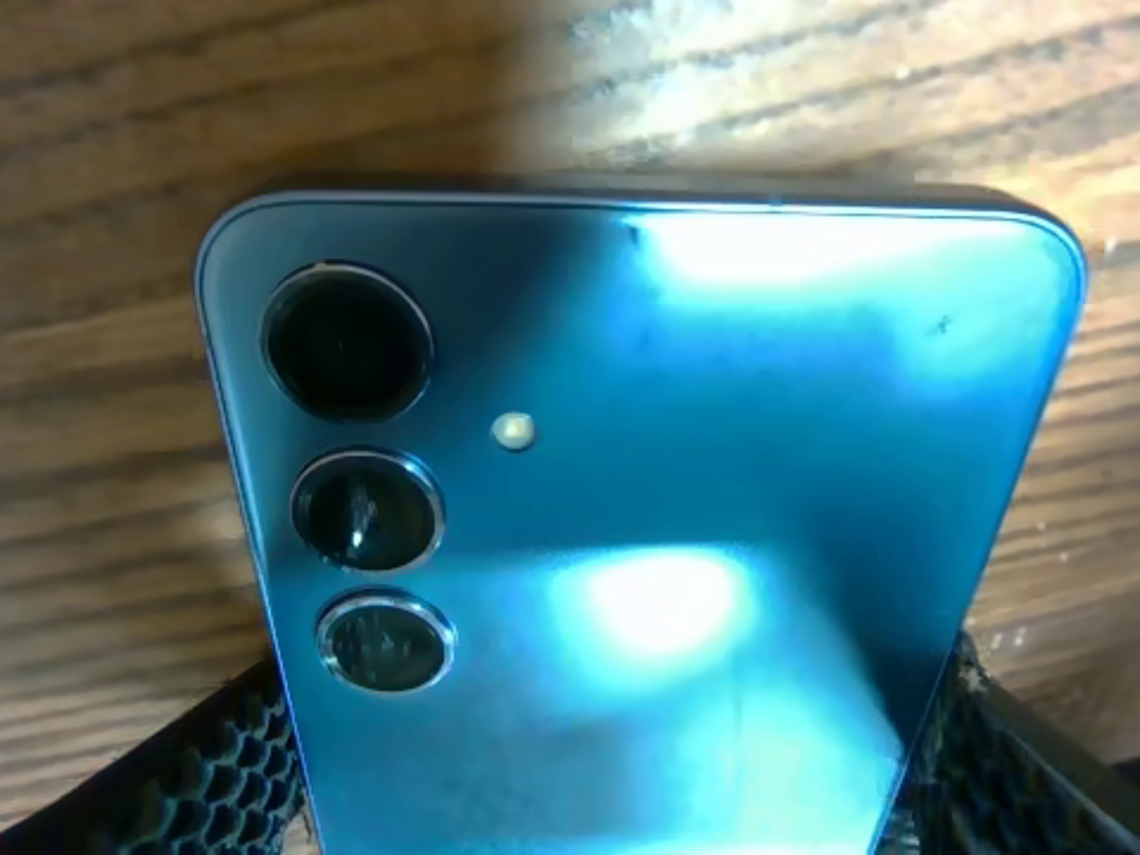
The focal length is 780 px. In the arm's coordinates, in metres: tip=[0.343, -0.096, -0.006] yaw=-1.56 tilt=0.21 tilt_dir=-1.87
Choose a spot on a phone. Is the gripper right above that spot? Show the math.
Phone: at (632, 416)
Spot straight below the gripper: (566, 702)
Gap right in the image: about 0.005 m
Gap up in the image: about 0.043 m
Image right, in the arm's axes = (cos(yaw), sin(yaw)) = (cos(-1.56), sin(-1.56)) = (0.011, -1.000)
Image up, in the arm's axes = (-sin(yaw), cos(yaw)) = (1.000, 0.011)
Move = gap right * image right + gap up * image up = 0.005 * (0.011, -1.000) + 0.043 * (1.000, 0.011) = (0.043, -0.005) m
Target = tip + move = (0.343, -0.096) + (0.043, -0.005) = (0.386, -0.101) m
Distance to move = sqrt(0.043^2 + (-0.005)^2) = 0.043 m
Lined up (within 0.02 m)? 0.043 >= 0.02, so no
